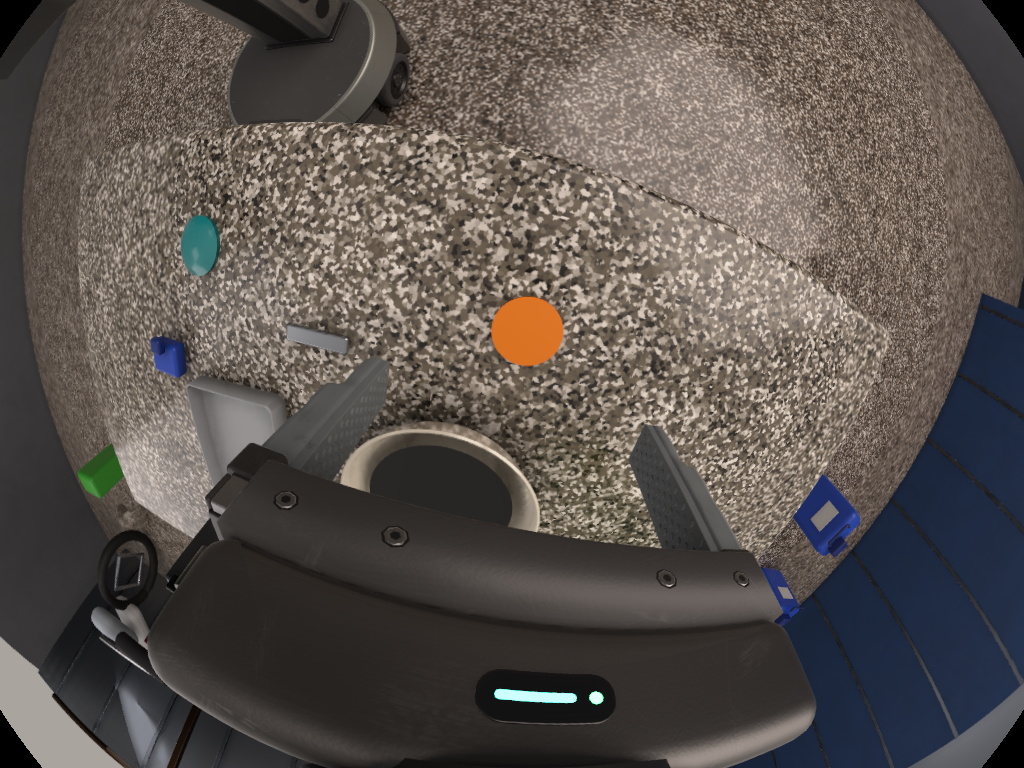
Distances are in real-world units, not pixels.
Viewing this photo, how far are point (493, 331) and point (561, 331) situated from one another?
2.23 inches

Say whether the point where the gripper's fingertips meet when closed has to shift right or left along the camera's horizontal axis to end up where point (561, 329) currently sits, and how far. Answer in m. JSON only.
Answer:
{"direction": "right", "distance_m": 0.039}

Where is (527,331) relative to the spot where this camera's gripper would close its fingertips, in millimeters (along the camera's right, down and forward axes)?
(11, -56, 149)

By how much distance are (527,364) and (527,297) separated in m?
0.058

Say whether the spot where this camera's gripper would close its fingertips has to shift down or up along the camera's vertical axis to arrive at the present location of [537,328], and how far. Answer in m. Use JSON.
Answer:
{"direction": "up", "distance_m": 0.058}

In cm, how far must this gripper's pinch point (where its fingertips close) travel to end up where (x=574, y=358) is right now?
17.4

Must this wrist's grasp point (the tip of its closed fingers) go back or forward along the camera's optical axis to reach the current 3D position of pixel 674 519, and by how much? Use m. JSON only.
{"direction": "back", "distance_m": 0.043}

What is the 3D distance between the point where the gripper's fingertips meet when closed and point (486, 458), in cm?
20.1

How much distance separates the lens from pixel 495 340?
30.5cm

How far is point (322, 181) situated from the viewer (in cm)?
25.2

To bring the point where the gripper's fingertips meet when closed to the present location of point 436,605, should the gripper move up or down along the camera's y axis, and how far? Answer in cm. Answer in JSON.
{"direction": "down", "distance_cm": 2.0}

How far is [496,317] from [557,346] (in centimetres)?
5.7

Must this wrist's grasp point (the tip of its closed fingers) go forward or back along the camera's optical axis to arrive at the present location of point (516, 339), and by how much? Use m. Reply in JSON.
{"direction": "forward", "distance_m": 0.152}

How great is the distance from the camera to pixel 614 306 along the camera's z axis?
294mm

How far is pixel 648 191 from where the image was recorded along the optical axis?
0.836ft

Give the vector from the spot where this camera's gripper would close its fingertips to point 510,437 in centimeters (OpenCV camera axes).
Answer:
(-0.3, 3.9, 19.7)

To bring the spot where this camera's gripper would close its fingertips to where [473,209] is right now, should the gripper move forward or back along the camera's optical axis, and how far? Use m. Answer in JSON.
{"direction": "forward", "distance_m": 0.112}

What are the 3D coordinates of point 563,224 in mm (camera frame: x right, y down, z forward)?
(41, -126, 268)

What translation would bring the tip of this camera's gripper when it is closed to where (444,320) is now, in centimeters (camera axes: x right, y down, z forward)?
(-5.9, -6.6, 15.1)

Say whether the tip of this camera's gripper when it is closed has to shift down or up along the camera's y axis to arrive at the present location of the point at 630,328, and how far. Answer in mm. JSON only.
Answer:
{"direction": "up", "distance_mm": 60}
